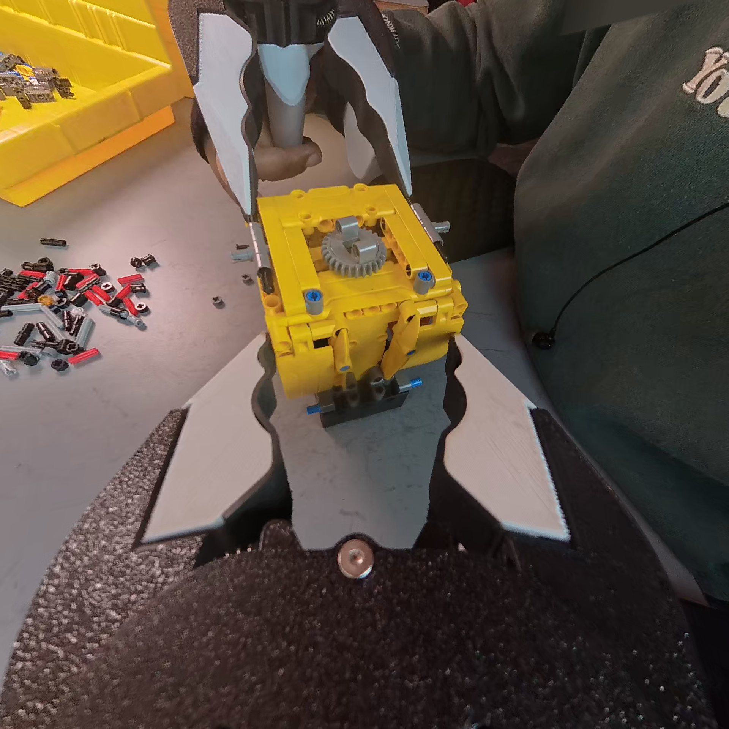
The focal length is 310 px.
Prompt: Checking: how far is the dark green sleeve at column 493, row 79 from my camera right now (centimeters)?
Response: It's roughly 30.3 cm from the lens.

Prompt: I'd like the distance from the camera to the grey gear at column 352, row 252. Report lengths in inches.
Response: 5.3 in or so.

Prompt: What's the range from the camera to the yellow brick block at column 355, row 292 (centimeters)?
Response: Around 13.0 cm.

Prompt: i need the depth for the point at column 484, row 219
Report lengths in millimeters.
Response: The depth is 296 mm.

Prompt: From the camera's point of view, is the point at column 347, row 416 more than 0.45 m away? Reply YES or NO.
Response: NO

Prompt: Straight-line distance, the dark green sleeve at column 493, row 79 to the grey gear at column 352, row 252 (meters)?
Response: Somewhere around 0.318 m.

